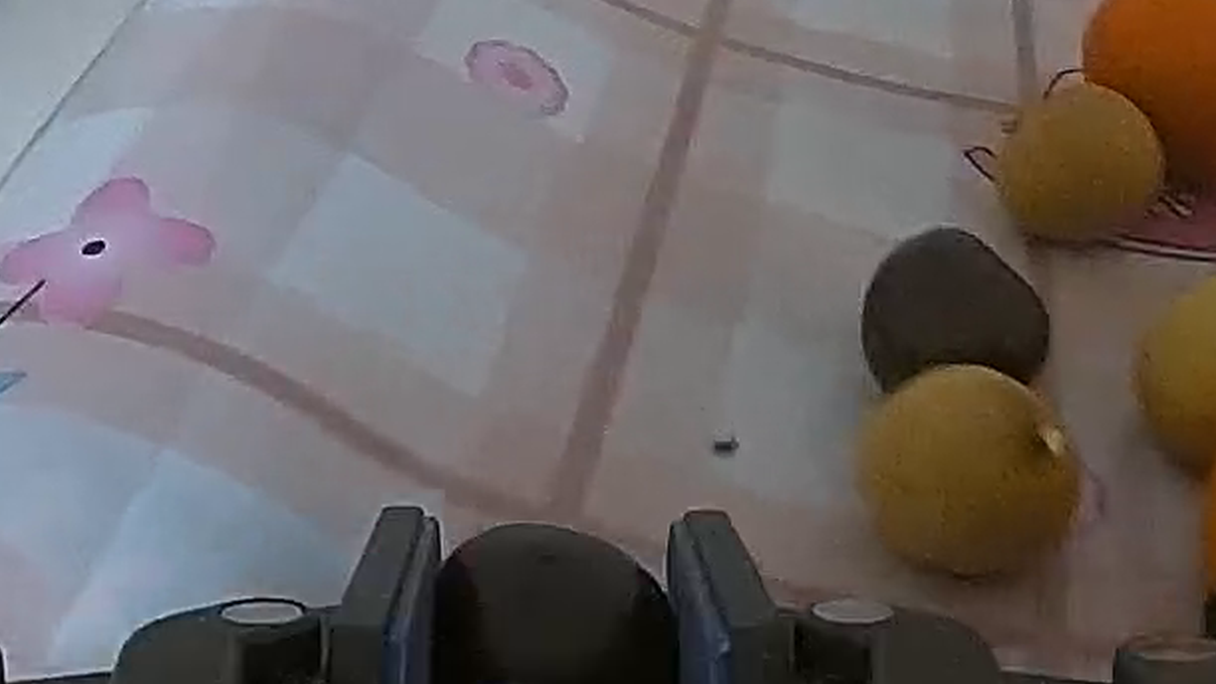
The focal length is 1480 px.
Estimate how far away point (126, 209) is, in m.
0.22
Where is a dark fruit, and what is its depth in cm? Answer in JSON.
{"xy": [950, 299], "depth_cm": 20.0}
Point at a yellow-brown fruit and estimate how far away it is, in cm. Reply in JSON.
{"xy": [960, 460], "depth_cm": 17.4}
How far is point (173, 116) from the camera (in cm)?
24.3
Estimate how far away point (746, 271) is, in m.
0.23
